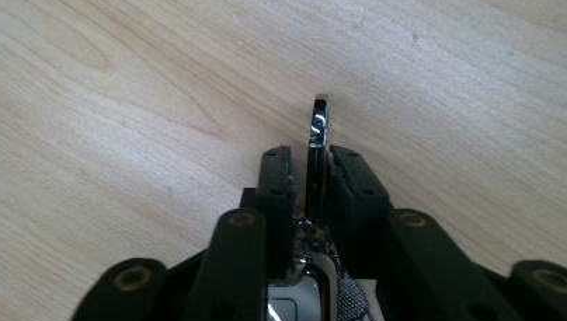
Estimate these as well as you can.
Looking through the camera, the point at (330, 58) is about 0.106 m away.
Measured from the camera, the point at (282, 100) is 0.109 m away.
The 3D distance between the point at (282, 100) and the point at (249, 91) comes to 0.012 m.
The distance from the camera to the point at (249, 91) comes out to 0.109 m.
Along the camera's viewing axis, the point at (150, 194) is 0.113 m out.
The vector from the point at (350, 233) to the point at (101, 28) has a length of 0.110 m.
The image puts the point at (101, 28) at a depth of 0.109 m.
The distance of the point at (330, 58) from the point at (150, 194) is about 0.082 m.
